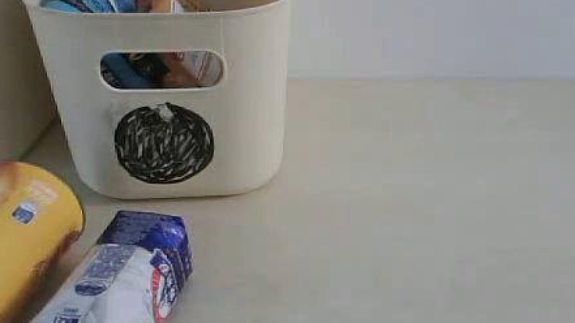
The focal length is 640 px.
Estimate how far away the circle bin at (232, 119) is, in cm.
41.6
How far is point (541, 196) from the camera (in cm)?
49.4
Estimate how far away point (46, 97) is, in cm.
53.8
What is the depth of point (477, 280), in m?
0.41
